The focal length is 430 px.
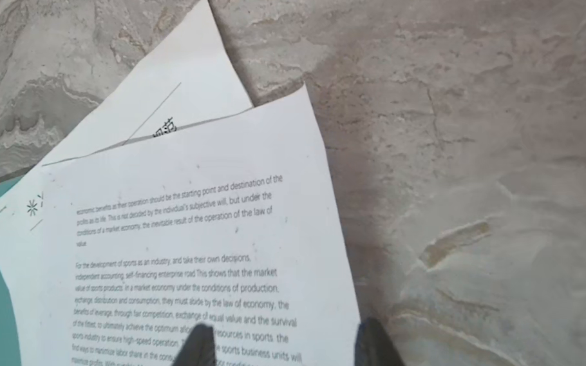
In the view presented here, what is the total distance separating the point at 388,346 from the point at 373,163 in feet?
0.26

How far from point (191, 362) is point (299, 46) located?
12.7 centimetres

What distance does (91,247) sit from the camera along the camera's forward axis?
9.71 inches

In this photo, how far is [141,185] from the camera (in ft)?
0.75

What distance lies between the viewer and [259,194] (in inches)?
7.26

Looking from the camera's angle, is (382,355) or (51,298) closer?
(382,355)

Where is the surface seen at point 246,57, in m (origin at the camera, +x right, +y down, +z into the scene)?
(-0.022, -0.055, 0.194)

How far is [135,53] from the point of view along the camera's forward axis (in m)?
0.24

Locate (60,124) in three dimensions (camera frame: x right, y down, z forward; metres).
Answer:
(-0.155, -0.037, 0.278)

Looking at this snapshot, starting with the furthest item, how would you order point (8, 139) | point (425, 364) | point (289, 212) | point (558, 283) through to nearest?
point (8, 139) → point (289, 212) → point (425, 364) → point (558, 283)

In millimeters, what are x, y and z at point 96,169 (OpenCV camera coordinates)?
(-113, -8, 247)

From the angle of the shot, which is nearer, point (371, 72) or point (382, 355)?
point (382, 355)

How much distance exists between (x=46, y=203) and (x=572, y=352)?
0.27 meters

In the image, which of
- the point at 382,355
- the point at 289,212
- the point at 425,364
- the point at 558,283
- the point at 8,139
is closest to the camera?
the point at 382,355

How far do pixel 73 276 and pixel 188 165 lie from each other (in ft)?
0.34

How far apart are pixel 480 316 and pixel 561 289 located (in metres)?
0.02

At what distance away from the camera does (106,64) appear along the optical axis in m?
0.25

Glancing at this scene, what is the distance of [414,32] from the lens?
5.98 inches

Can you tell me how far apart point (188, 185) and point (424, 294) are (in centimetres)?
11.4

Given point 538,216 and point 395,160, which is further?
point 395,160

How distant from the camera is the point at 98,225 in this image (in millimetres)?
245

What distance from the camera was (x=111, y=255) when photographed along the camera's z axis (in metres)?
0.24

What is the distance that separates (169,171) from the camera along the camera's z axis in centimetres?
21.6
